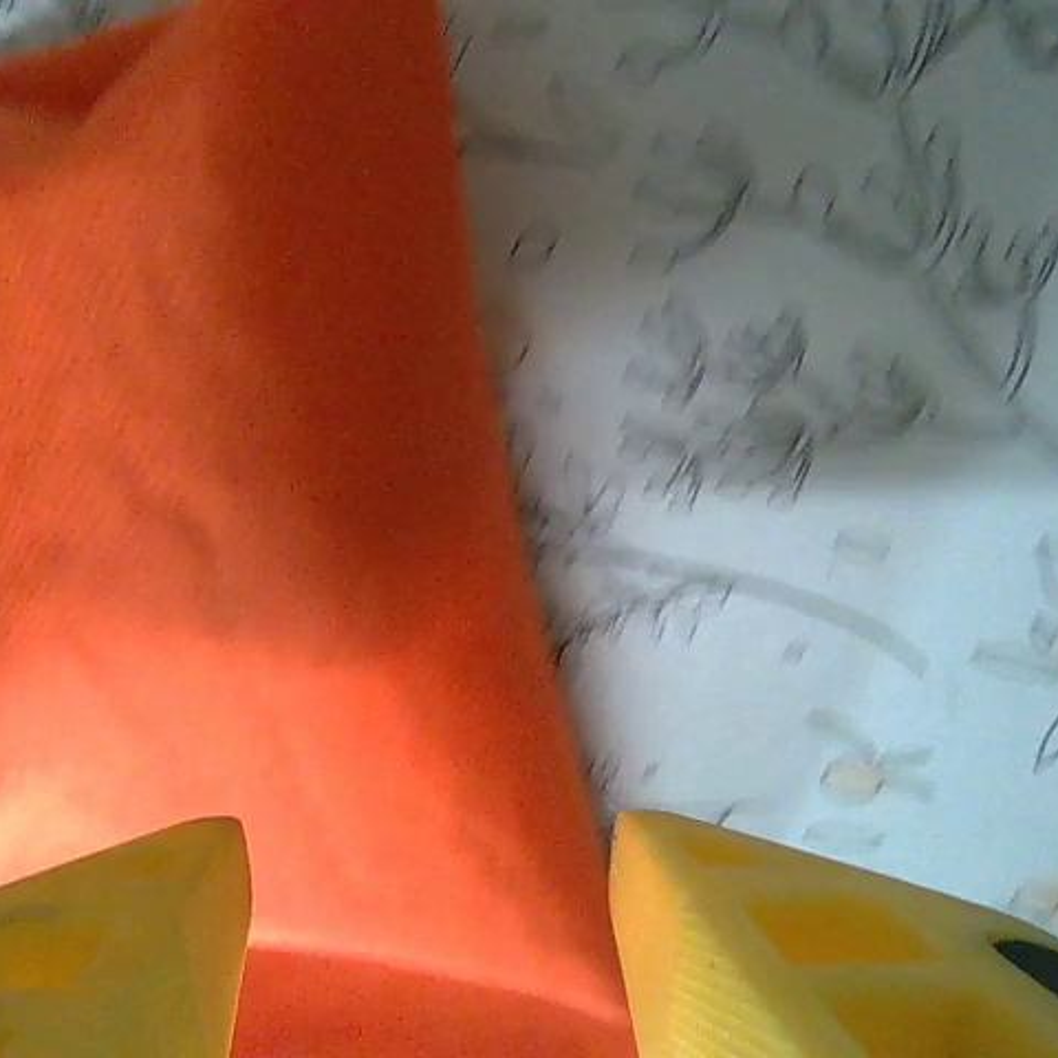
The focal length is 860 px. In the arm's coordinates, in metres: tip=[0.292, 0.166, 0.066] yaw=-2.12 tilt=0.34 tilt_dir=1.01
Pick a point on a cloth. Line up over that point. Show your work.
Cloth: pixel (113, 530)
Where the gripper would land: (505, 685)
Gap right in the image ≈ -0.047 m
Gap up in the image ≈ 0.027 m
Image right, in the arm's axes = (cos(yaw), sin(yaw)) = (cos(-2.12), sin(-2.12)) = (-0.522, -0.853)
Image up, in the arm's axes = (-sin(yaw), cos(yaw)) = (0.853, -0.522)
Move = gap right * image right + gap up * image up = -0.047 * (-0.522, -0.853) + 0.027 * (0.853, -0.522) = (0.048, 0.026) m
Goal = tip + move = (0.292, 0.166) + (0.048, 0.026) = (0.340, 0.192) m
Length of the move = sqrt(0.048^2 + 0.026^2) = 0.055 m
Lined up already (within 0.02 m)? 0.055 >= 0.02, so no
